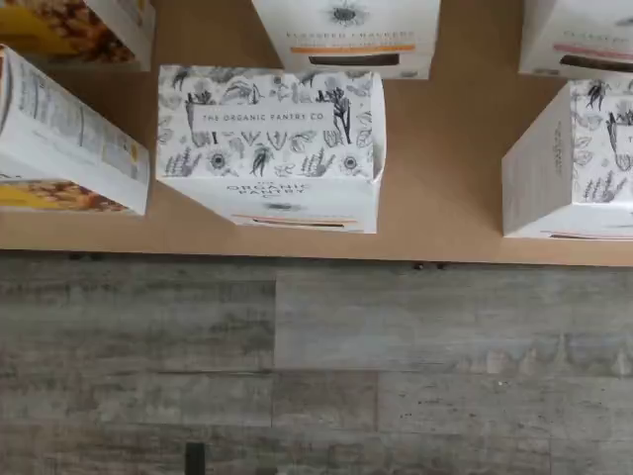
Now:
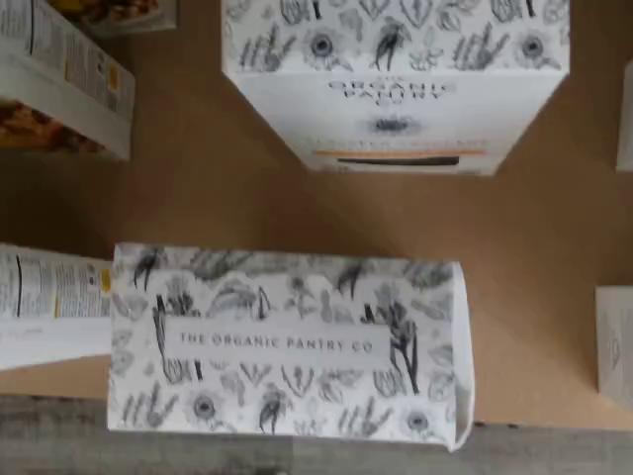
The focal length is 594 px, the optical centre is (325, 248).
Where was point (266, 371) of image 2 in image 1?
[257, 135]
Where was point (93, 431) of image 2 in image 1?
[115, 298]
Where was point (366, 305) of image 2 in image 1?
[319, 90]
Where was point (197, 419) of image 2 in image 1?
[213, 168]
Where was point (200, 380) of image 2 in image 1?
[215, 144]
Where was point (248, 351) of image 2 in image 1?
[246, 124]
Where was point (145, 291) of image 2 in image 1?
[180, 91]
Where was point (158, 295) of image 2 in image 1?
[188, 93]
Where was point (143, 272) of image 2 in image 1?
[179, 80]
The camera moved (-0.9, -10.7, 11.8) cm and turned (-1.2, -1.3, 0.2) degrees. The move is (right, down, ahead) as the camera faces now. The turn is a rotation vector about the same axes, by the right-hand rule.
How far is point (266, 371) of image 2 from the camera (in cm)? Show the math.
Same point in image 1: (257, 135)
Lens distortion: small
Corrected for the turn = (257, 135) rotated by (1.2, 1.3, -0.2) degrees = (270, 123)
Shift in y = 123 - 371 = -248 px
Pixels from centre = 123 - 248 = -125 px
Depth = (focal length × move down - pixels from centre × move ahead) / shift = (594 × (-10.7) - (-125) × 11.8) / (-248) = (-6355.8 - (-1475)) / (-248) = -4880.8 / (-248) = 19.7 cm
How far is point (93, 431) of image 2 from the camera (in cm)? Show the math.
Same point in image 1: (115, 298)
Lens distortion: small
Corrected for the turn = (115, 298) rotated by (1.2, 1.3, -0.2) degrees = (131, 286)
Shift in y = 286 - 431 = -145 px
Pixels from centre = 286 - 248 = 38 px
Depth = (focal length × move down - pixels from centre × move ahead) / shift = (594 × (-10.7) - 38 × 11.8) / (-145) = (-6355.8 - 448.4) / (-145) = -6804.2 / (-145) = 46.9 cm
